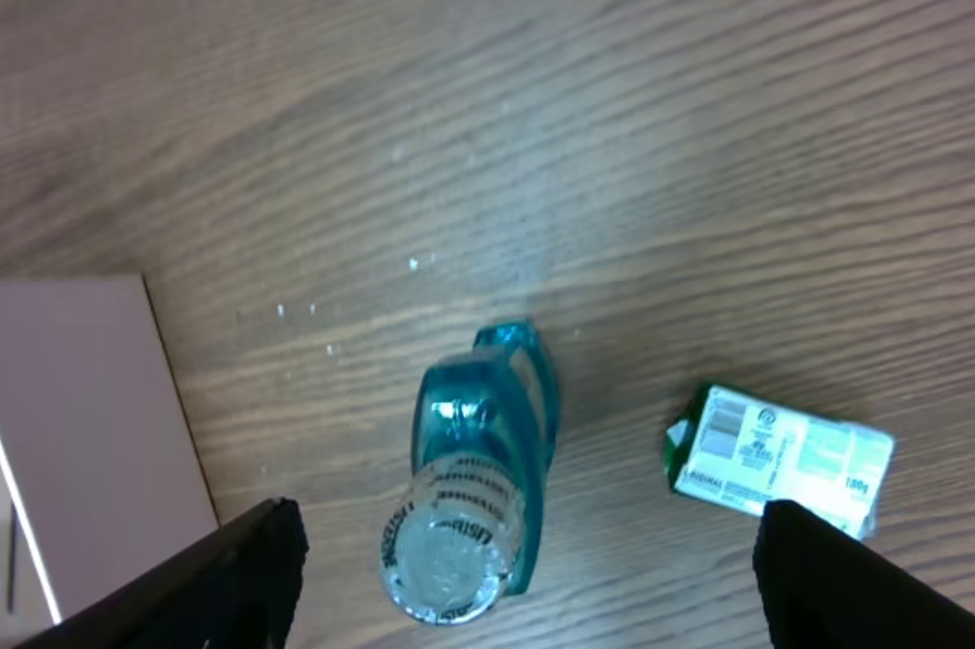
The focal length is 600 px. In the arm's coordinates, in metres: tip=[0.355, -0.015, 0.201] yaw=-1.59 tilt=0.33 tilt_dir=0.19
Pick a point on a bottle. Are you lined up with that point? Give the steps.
Bottle: pixel (462, 532)
Going straight down, the gripper lands at: (551, 342)
Error right in the picture: about -0.015 m
Error up in the picture: about -0.016 m
Picture right, in the arm's axes = (cos(yaw), sin(yaw)) = (cos(-1.59), sin(-1.59)) = (-0.019, -1.000)
Picture up, in the arm's axes = (-sin(yaw), cos(yaw)) = (1.000, -0.019)
Move = error right * picture right + error up * picture up = -0.015 * (-0.019, -1.000) + (-0.016) * (1.000, -0.019) = (-0.016, 0.015) m
Goal = tip + move = (0.355, -0.015) + (-0.016, 0.015) = (0.339, 0.000) m
Distance to move = sqrt((-0.016)^2 + 0.015^2) = 0.022 m
Lined up (within 0.02 m)? 0.022 >= 0.02, so no
